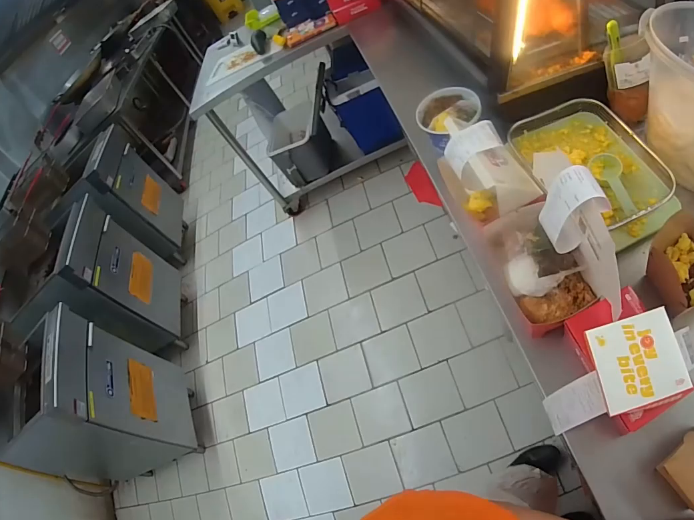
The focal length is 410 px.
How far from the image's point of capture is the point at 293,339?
1.688 meters

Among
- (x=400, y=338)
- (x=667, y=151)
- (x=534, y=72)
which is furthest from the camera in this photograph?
(x=400, y=338)

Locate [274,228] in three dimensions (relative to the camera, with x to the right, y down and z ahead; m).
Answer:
(-0.367, -0.158, 2.052)

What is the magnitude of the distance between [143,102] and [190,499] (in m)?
3.096

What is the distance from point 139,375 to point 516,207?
142.8 centimetres

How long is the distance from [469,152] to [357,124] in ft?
4.168

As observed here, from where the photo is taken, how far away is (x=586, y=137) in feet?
2.127

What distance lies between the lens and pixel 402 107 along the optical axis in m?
0.876

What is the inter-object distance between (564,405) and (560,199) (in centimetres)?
26.8

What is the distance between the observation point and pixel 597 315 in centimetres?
45.7

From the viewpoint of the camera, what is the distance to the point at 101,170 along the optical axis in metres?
1.554

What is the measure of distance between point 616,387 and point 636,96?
1.851 ft

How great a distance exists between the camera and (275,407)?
1567mm

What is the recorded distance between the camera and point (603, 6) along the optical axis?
554mm

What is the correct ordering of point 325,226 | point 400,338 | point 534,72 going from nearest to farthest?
point 534,72, point 400,338, point 325,226

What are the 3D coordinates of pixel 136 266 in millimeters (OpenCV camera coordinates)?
(-947, 17, 1651)

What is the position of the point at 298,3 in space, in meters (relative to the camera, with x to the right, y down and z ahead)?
(-0.232, -0.917, 1.275)

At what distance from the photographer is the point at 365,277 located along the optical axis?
5.470ft

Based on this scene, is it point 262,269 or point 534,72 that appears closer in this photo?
point 534,72

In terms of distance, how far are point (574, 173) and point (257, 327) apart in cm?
157.2

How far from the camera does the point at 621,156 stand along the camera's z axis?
0.589 m

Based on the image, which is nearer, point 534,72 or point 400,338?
point 534,72

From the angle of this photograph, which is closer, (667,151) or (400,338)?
(667,151)
